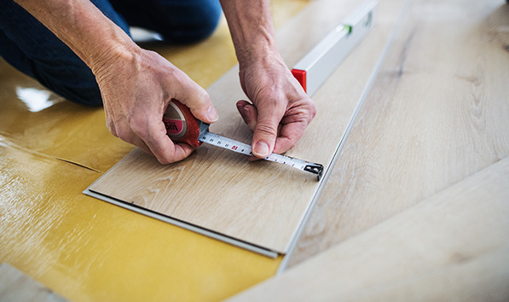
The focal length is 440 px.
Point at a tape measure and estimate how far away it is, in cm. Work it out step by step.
Pixel: (202, 134)
Opposite edges: (163, 117), (321, 173)
Apparent size = √((321 - 163)² + (173 - 117)²) = 168 px
Physical size ≈ 19.5 cm
Depth = focal length × physical size / apparent size = 440 × 19.5 / 168 = 51.1 cm
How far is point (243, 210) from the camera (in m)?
0.47
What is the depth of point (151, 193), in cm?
50.3
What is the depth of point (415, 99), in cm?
63.0
